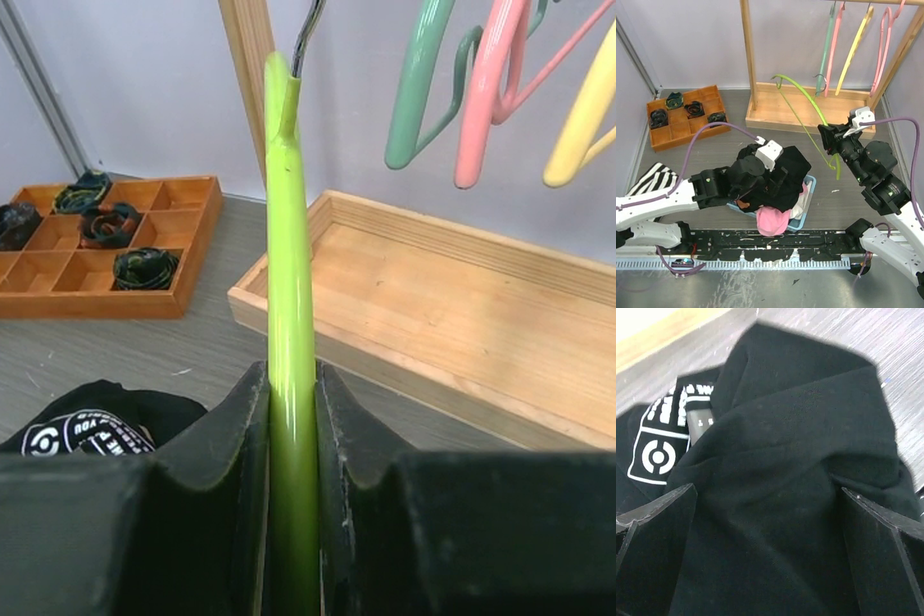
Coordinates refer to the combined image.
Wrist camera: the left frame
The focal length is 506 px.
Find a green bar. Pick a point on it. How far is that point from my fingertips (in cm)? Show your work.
Where the fingertips would meet: pixel (292, 374), depth ≈ 14.9 cm
Green bar: pixel (287, 230), depth ≈ 14.2 cm
Forward = object depth - fingertip depth = 14.2 - 14.9 = -0.7 cm
Right of the fingertips ≈ -0.1 cm
Down from the fingertips ≈ -4.1 cm
Total distance = √(forward² + right² + down²) = √((-0.7)² + (-0.1)² + (-4.1)²) = 4.2 cm
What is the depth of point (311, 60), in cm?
63.6
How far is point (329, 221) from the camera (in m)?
0.736
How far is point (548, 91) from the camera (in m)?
0.545
